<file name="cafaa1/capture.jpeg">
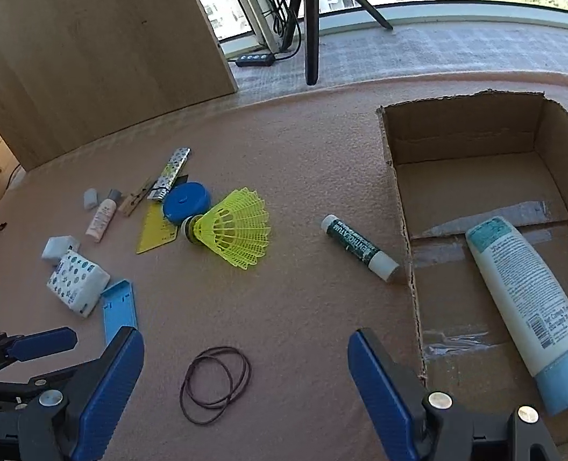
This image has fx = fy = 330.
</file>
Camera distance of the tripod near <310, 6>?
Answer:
I'd say 34.8 centimeters.
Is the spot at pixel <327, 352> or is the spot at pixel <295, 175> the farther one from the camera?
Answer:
The spot at pixel <295, 175> is further.
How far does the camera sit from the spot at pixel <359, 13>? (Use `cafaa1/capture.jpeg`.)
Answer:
46.1 centimeters from the camera.
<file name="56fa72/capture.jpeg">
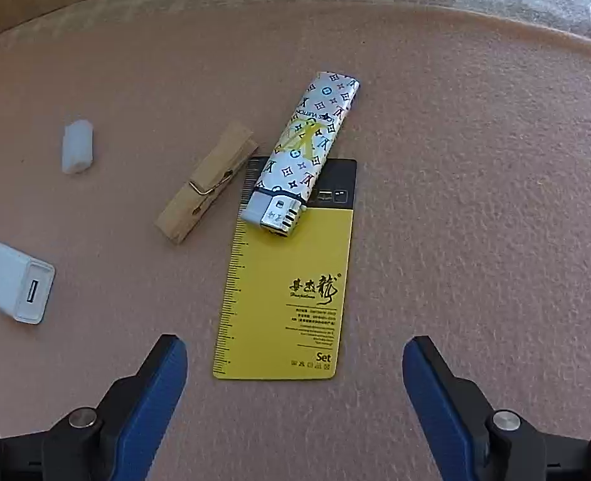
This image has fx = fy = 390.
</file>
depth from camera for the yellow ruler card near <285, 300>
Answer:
Roughly 15.3 centimeters from the viewpoint.
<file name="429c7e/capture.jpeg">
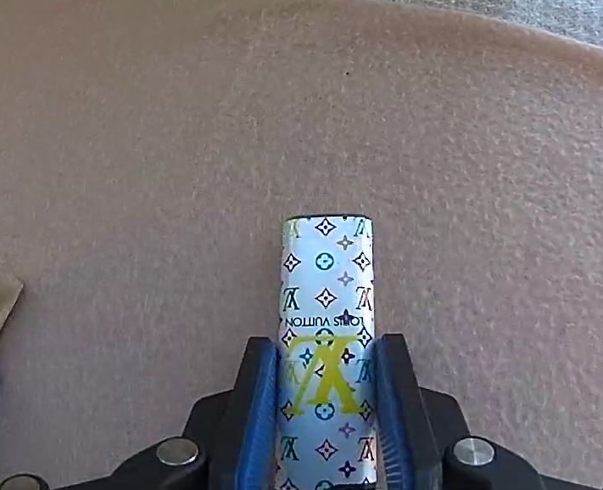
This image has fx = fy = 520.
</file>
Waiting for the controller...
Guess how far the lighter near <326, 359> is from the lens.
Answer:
Roughly 11.4 centimeters.
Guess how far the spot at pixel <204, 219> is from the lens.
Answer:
It's about 14.7 centimeters away.
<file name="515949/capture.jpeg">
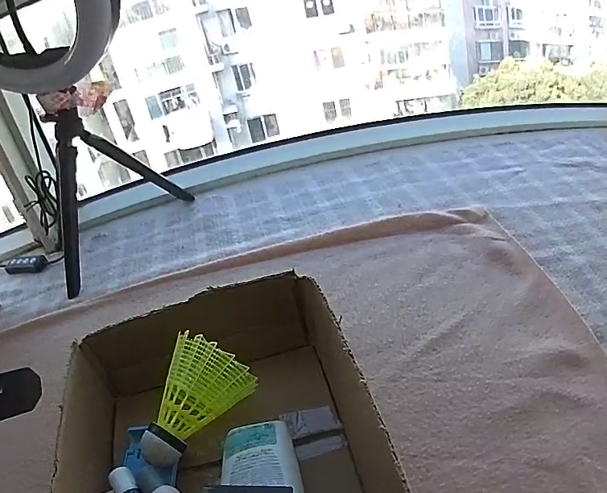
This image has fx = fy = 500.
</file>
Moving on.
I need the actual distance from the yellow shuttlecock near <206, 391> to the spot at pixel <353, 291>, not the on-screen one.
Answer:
Best guess: 16.9 centimeters.
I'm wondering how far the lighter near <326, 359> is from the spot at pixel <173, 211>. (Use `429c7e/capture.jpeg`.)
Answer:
Close to 6.5 centimeters.
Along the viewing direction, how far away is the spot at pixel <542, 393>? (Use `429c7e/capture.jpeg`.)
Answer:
Roughly 11.9 centimeters.
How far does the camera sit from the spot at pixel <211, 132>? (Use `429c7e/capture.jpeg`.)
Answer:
I'd say 15.6 centimeters.
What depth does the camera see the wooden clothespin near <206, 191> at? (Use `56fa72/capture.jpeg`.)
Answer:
Its depth is about 16.5 centimeters.
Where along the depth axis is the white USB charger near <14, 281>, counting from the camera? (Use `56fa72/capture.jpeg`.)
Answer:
Its depth is about 16.4 centimeters.
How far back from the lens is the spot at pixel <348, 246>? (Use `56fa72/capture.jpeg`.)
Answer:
That's 15.4 centimeters.
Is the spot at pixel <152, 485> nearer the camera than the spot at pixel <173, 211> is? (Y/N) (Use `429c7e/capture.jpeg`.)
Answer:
Y
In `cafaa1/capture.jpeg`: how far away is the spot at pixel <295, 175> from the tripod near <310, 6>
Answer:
Looks like 23.4 centimeters.
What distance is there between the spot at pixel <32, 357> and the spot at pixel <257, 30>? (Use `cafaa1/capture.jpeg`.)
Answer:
Straight line: 54.2 centimeters.
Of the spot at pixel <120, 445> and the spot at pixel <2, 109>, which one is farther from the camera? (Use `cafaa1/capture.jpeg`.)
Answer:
I'd go with the spot at pixel <2, 109>.
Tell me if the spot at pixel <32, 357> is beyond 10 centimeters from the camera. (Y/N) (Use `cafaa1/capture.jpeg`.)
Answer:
Y
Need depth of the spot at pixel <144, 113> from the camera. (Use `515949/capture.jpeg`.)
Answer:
It's about 60.7 centimeters away.
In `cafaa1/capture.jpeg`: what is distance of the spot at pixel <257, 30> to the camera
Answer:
Depth: 47.9 centimeters.
